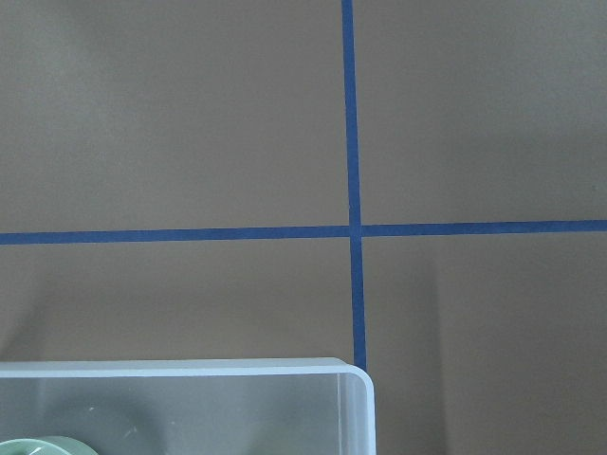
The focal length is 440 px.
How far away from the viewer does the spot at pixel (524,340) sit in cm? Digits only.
35.9
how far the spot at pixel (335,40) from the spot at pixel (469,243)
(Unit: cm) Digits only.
21.6
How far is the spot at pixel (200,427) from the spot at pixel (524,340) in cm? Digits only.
27.2
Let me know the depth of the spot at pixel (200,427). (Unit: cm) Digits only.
35.5
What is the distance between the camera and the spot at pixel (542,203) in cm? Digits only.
37.4
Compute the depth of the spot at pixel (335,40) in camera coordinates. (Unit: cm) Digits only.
40.0
